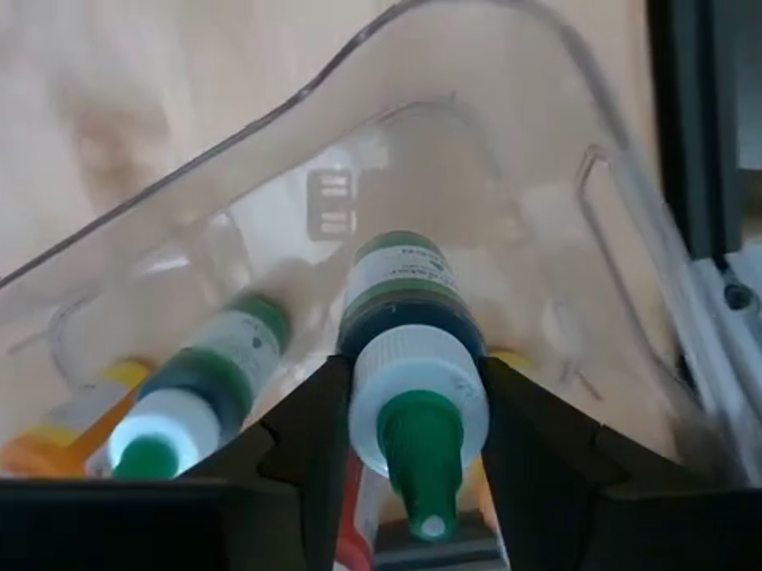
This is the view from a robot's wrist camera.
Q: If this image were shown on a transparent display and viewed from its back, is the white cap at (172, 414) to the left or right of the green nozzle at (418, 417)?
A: right
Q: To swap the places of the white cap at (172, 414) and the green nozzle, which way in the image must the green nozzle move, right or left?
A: left
